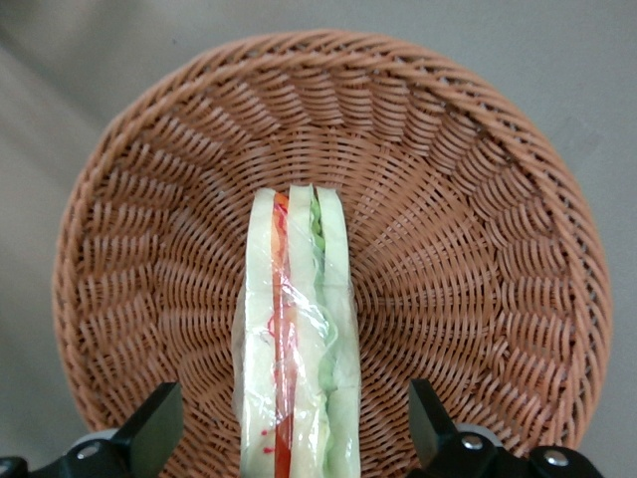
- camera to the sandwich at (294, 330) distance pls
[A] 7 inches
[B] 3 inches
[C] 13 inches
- [A]
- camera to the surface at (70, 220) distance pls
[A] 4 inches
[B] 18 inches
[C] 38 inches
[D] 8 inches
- [D]
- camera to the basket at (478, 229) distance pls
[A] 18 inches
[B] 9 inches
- [B]
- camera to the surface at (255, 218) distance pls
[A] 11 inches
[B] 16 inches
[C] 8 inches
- [C]
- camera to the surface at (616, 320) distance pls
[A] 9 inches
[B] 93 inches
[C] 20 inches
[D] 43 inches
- [A]
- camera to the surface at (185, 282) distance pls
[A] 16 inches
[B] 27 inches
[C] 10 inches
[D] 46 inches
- [C]
